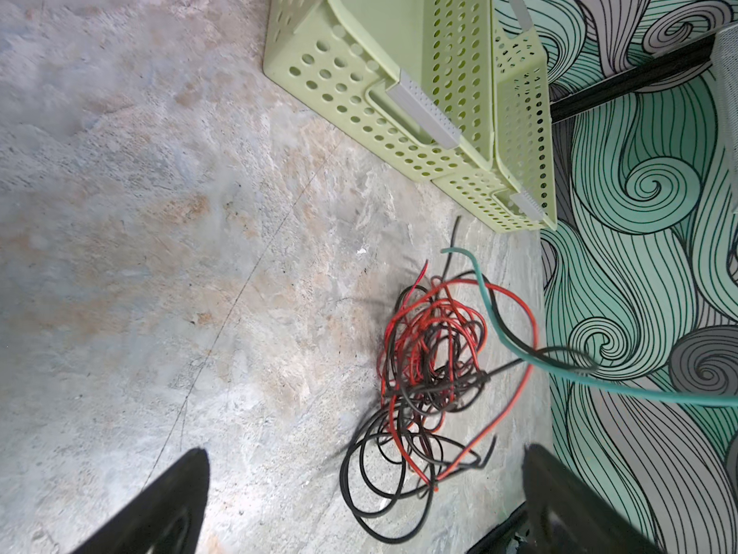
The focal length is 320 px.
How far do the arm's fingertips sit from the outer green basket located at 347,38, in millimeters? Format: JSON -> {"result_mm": 205}
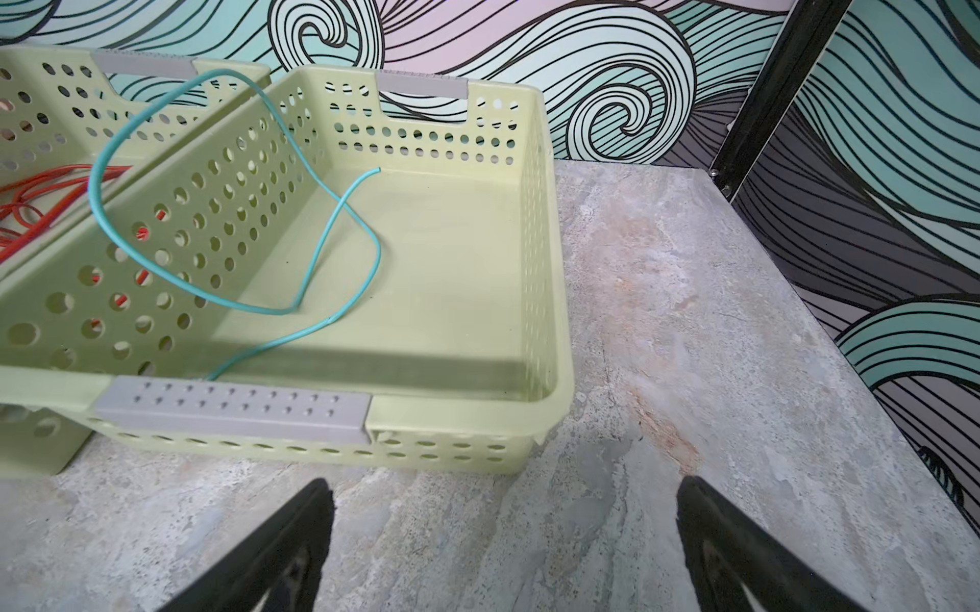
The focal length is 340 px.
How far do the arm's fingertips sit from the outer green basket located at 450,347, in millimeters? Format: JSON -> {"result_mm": 129}
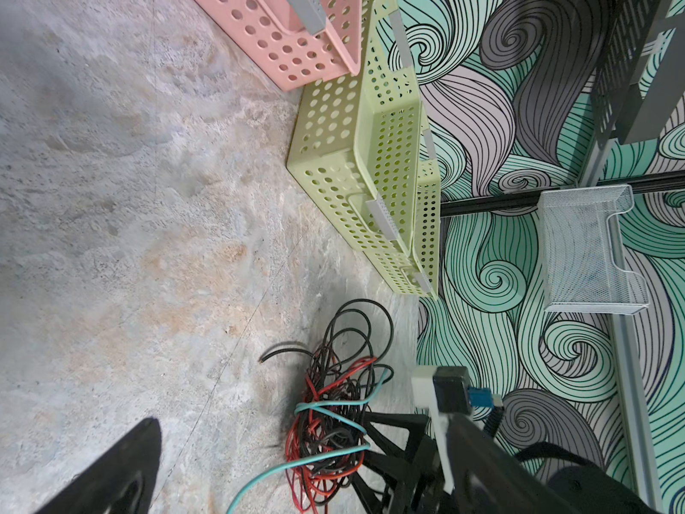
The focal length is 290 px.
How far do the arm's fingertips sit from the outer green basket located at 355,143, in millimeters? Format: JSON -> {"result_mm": 221}
